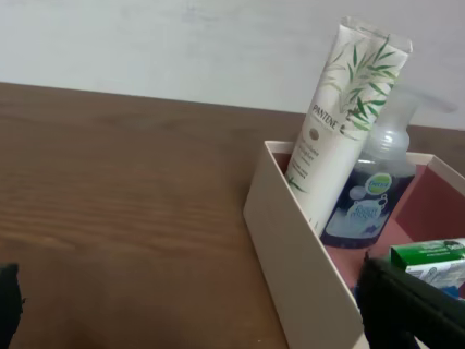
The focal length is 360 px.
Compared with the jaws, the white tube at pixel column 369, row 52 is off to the right.
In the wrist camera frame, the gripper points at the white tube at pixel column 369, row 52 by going up.
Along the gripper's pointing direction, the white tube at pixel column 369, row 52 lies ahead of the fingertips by 7.1 in.
